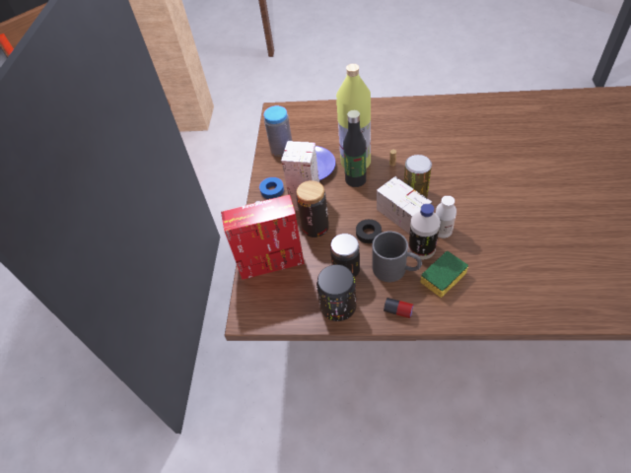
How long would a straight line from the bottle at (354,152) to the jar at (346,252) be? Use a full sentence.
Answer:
A string stretched from the bottle at (354,152) to the jar at (346,252) would measure 30 cm.
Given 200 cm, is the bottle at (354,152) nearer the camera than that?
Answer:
Yes.
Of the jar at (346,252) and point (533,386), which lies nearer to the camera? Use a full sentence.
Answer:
Checking the jar at (346,252) against point (533,386), the one with less depth is the jar at (346,252).
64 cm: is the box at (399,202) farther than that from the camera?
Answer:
Yes.
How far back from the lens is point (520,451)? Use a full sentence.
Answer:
Point (520,451) lies at roughly 162 cm from the camera.
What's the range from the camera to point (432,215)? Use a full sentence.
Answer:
From where the picture was taken, point (432,215) is about 114 cm away.
